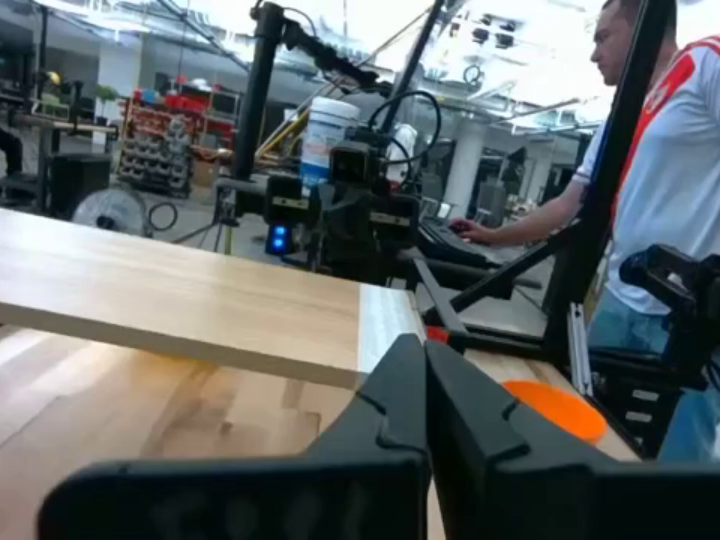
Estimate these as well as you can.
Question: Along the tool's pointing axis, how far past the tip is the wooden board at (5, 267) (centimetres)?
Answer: About 17.4 centimetres

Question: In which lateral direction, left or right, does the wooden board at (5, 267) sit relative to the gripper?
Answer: Left

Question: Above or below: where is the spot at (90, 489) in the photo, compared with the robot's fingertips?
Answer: Below

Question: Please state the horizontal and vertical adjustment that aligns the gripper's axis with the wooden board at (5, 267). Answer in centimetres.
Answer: 23.7 centimetres left, then 3.9 centimetres down

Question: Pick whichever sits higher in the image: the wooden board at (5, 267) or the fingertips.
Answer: The wooden board at (5, 267)

